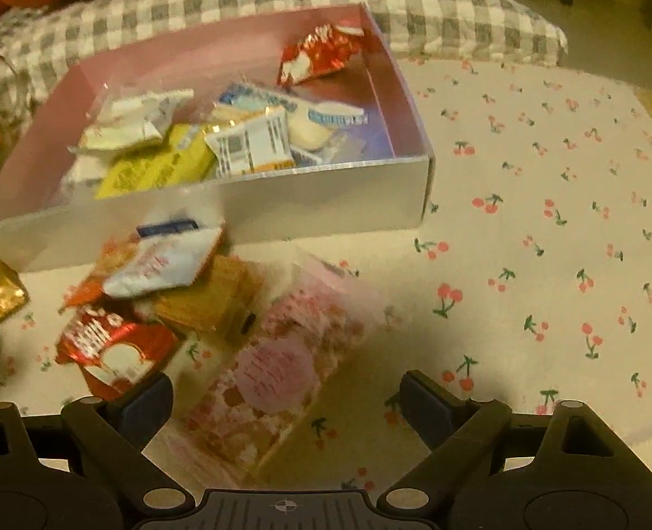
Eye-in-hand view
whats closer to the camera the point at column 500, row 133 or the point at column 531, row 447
The point at column 531, row 447.
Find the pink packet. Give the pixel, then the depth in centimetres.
column 281, row 375, 14.1 centimeters
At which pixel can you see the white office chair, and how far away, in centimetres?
Not in this picture.
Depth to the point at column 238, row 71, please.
~30.8 centimeters.
